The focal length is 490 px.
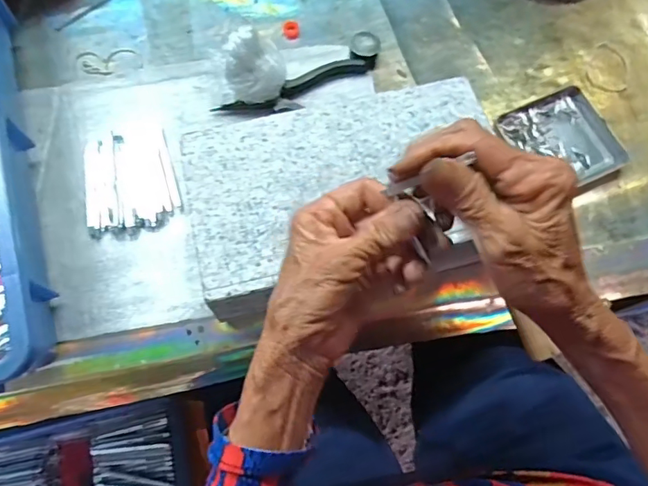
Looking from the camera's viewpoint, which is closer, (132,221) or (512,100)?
(132,221)

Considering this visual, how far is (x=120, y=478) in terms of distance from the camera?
56.4 cm

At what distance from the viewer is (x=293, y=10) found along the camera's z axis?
0.542m

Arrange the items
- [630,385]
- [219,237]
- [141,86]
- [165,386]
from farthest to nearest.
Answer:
[141,86] → [165,386] → [219,237] → [630,385]

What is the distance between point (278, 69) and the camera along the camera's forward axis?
18.34 inches

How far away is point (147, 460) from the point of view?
0.574 metres

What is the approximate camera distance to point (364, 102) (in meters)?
0.403

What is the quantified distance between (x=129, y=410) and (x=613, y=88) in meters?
0.657

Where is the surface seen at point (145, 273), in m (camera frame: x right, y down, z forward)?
(-0.157, 0.027, 0.430)

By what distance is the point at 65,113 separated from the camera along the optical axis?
1.599 feet

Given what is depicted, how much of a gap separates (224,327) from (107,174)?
0.600 ft

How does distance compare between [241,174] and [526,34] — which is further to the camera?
[526,34]

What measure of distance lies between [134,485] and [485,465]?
1.289ft

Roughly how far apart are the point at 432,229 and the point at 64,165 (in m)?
0.374

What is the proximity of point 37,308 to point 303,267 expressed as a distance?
0.235m

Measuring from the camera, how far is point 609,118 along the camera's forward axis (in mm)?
489

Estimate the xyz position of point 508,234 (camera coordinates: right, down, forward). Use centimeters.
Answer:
(8.6, -0.4, 23.0)

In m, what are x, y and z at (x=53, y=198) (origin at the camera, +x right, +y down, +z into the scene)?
(-0.248, -0.041, 0.450)

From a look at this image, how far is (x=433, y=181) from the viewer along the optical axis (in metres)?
0.232

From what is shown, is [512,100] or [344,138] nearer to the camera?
[344,138]

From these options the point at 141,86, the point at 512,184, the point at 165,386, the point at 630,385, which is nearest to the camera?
the point at 512,184

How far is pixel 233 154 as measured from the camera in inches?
15.14

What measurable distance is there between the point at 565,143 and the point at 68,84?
19.66 inches
